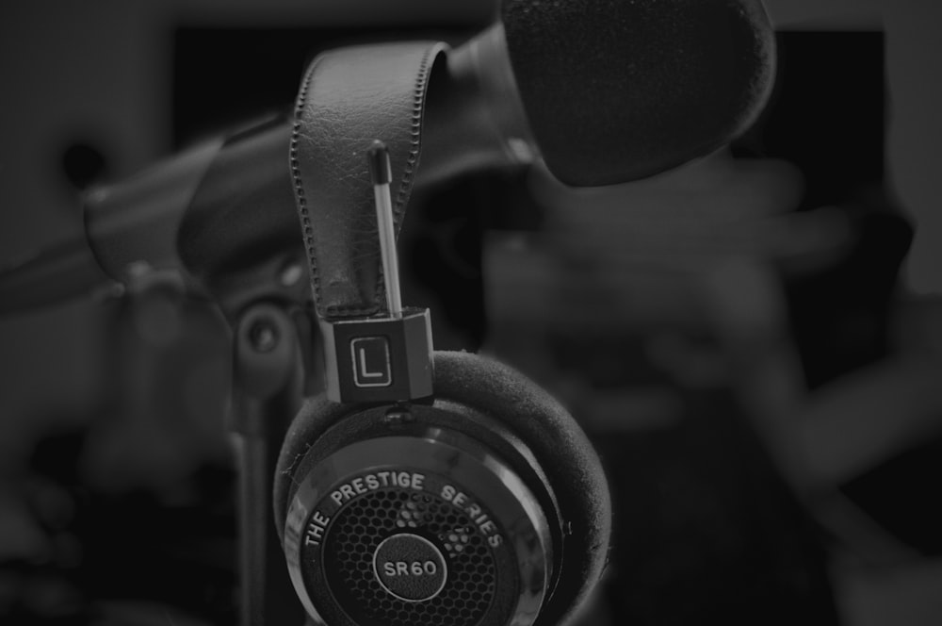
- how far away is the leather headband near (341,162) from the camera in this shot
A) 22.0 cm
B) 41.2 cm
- A) 22.0 cm
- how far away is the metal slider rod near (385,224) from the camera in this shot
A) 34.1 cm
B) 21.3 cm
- B) 21.3 cm
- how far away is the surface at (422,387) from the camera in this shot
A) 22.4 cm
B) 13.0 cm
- A) 22.4 cm
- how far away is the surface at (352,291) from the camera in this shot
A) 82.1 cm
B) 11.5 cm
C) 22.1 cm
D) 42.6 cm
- C) 22.1 cm
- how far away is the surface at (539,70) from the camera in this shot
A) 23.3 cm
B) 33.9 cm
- A) 23.3 cm
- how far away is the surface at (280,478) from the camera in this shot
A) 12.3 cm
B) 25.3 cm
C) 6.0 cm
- B) 25.3 cm
